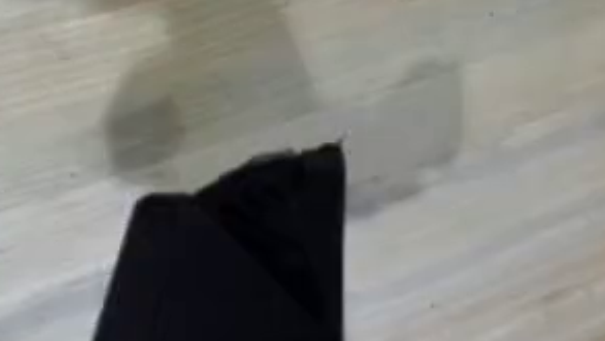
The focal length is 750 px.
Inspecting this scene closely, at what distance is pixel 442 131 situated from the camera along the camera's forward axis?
44.0 cm

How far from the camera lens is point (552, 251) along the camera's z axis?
47.2cm

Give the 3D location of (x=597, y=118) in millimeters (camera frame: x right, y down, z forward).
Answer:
(186, -32, 462)

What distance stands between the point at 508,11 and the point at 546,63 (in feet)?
0.133

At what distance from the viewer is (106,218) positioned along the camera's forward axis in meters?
0.406

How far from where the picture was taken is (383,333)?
455 mm

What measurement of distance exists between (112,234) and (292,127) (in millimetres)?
111

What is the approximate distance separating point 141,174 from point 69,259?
0.187 feet

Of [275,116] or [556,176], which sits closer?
[275,116]

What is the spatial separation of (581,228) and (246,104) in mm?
229

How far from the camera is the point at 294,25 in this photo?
40.8 centimetres

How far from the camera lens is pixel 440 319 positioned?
0.463 metres

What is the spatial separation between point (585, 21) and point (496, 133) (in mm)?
89

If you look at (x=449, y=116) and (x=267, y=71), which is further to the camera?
(x=449, y=116)

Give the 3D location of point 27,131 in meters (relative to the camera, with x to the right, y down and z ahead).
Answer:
(-0.138, -0.020, 0.389)

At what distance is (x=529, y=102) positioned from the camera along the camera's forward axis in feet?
1.474

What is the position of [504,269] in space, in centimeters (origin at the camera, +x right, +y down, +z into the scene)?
(12.6, 6.1, 46.7)

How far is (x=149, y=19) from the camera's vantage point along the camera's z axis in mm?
391

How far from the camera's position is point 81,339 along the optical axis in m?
0.414

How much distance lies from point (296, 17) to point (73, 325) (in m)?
0.202
